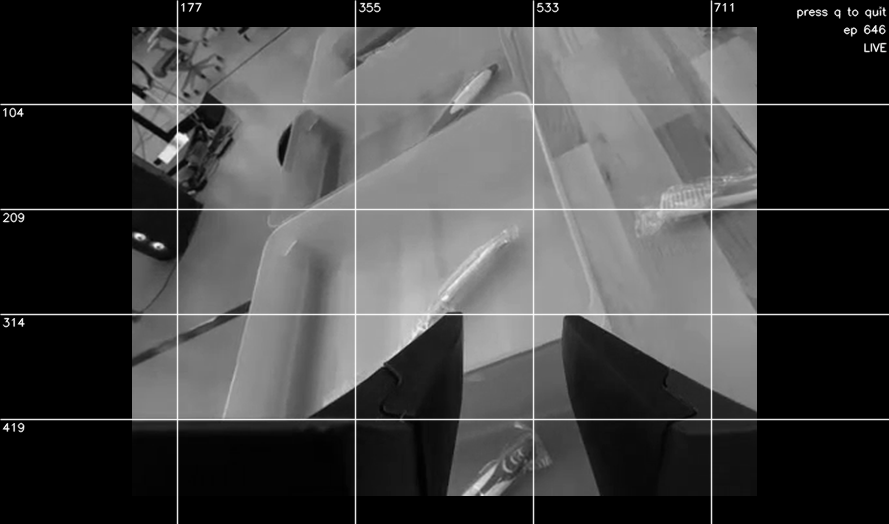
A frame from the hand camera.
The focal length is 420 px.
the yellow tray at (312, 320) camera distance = 0.386 m
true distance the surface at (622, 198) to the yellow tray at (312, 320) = 0.278 m
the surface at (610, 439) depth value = 0.077 m
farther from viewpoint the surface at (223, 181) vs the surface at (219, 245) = The surface at (223, 181)
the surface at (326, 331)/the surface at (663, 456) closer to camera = The surface at (663, 456)
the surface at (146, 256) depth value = 3.002 m
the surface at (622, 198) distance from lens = 0.276 m
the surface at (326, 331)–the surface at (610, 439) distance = 0.332 m
